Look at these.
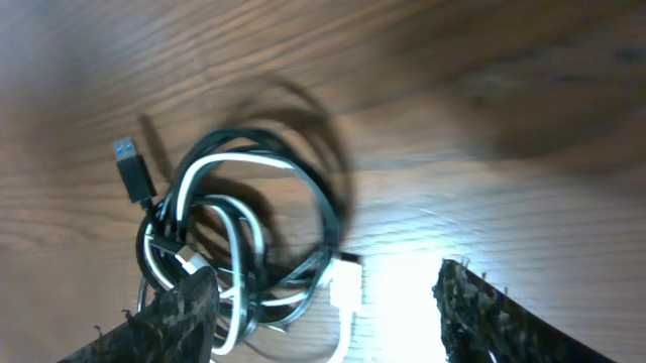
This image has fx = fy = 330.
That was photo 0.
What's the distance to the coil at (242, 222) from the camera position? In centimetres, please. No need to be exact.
19

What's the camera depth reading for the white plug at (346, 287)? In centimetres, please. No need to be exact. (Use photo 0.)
17

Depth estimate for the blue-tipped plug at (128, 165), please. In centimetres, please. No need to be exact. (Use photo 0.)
20

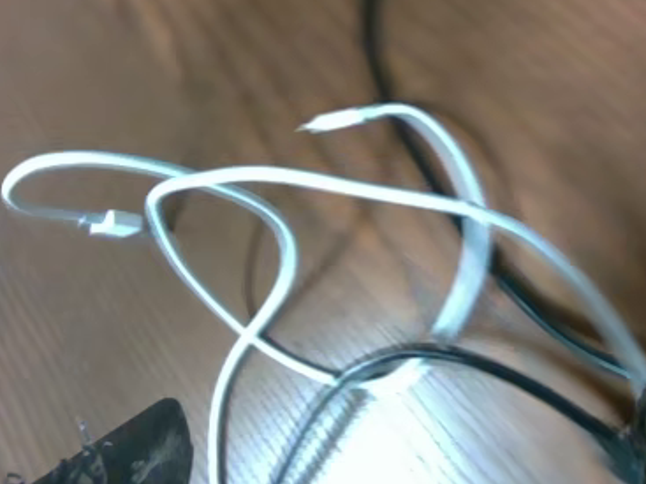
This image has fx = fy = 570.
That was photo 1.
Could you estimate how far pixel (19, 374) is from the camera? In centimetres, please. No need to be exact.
28

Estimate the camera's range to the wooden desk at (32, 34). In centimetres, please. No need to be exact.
30

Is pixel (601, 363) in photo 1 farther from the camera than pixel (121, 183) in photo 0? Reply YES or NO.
NO

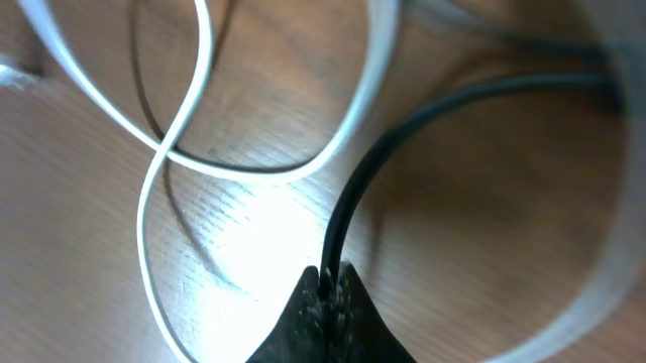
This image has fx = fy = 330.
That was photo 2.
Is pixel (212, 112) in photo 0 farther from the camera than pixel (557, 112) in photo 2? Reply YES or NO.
YES

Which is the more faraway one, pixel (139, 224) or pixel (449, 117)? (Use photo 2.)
pixel (139, 224)

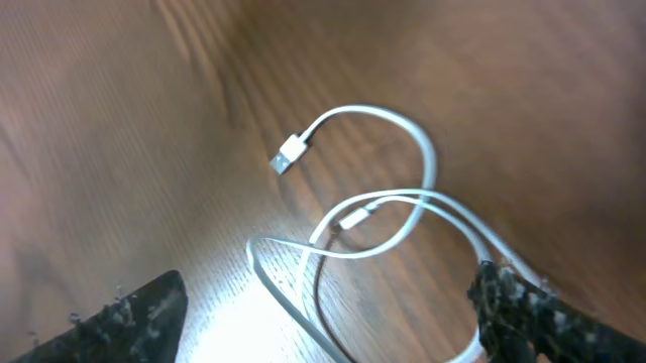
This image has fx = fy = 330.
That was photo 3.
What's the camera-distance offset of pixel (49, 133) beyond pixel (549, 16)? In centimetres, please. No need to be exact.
10

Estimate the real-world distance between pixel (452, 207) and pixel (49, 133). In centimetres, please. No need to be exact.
34

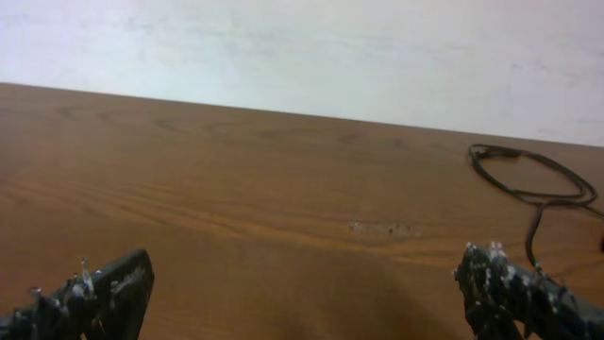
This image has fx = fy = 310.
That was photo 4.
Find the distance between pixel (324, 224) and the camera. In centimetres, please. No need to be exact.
35

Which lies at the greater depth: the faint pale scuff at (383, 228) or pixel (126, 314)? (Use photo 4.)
faint pale scuff at (383, 228)

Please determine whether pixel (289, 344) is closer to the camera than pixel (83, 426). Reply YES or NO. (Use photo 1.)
YES

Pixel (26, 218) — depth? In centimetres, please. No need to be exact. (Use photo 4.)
33

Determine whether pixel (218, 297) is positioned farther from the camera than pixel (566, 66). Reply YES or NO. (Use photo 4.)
NO

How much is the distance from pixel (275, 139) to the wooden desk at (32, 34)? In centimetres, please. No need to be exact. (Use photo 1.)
16

